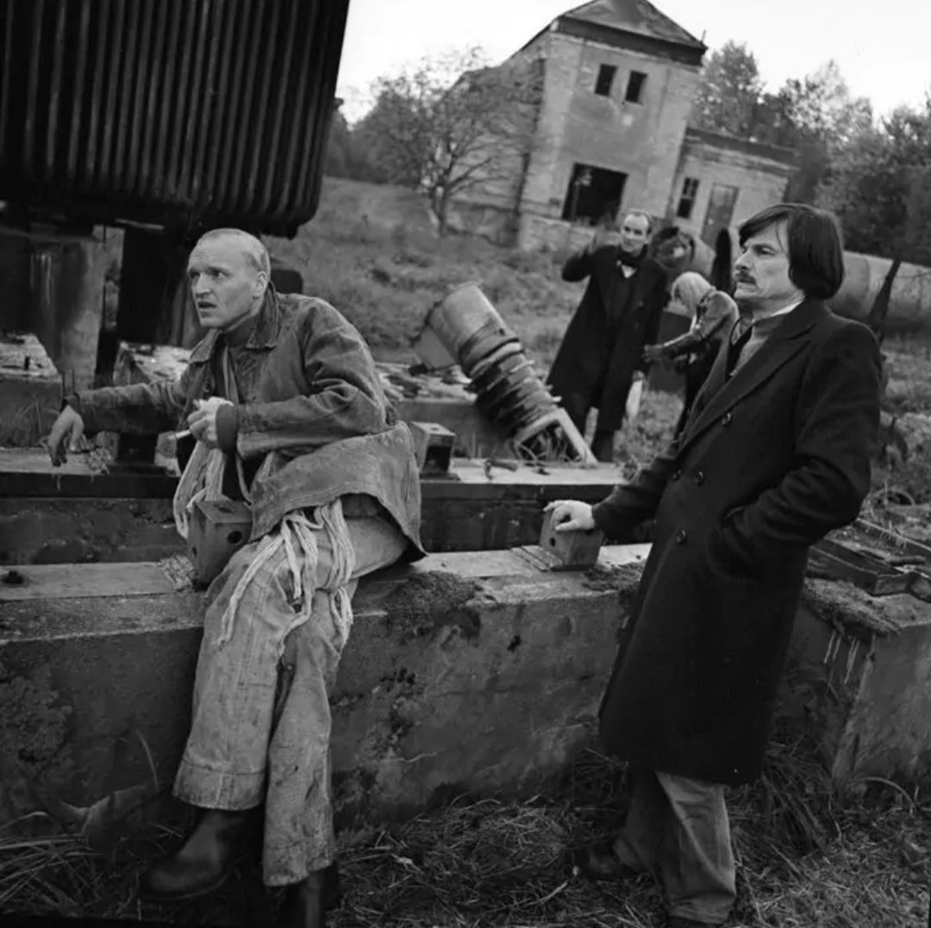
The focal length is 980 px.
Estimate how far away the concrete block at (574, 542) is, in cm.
328.3
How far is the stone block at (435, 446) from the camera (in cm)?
413.7
